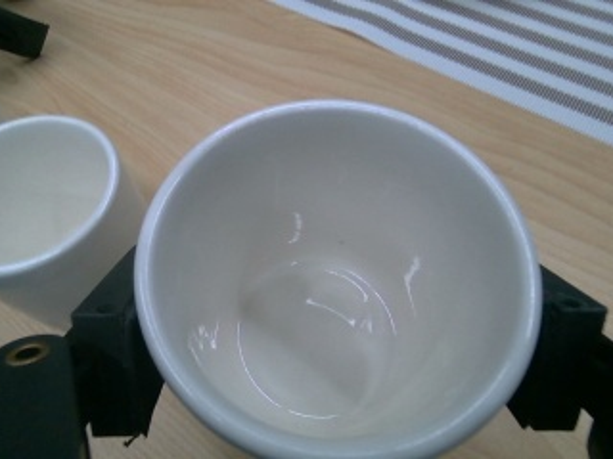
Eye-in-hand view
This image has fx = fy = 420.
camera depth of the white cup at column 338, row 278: 10.2 cm
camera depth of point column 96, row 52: 26.5 cm
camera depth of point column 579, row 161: 22.5 cm
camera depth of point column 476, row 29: 27.9 cm
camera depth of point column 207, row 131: 23.1 cm
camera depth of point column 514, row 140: 23.1 cm
